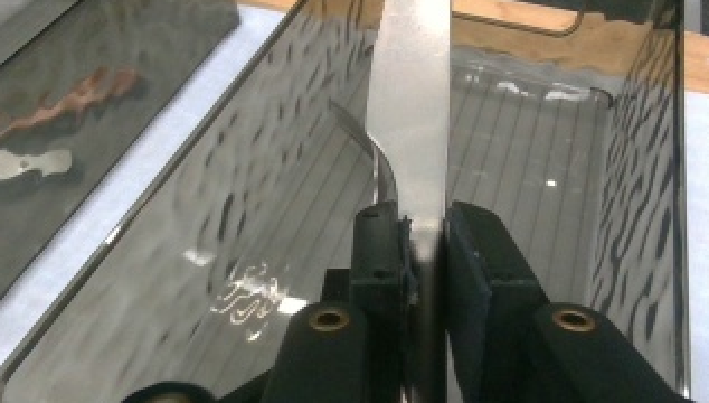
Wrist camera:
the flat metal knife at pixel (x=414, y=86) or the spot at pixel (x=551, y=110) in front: The flat metal knife at pixel (x=414, y=86).
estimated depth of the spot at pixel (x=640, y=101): 21cm.
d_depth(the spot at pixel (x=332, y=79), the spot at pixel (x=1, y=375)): 15cm.
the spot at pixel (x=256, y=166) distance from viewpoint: 21cm.
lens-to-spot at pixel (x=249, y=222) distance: 22cm.
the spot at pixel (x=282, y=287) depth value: 21cm.
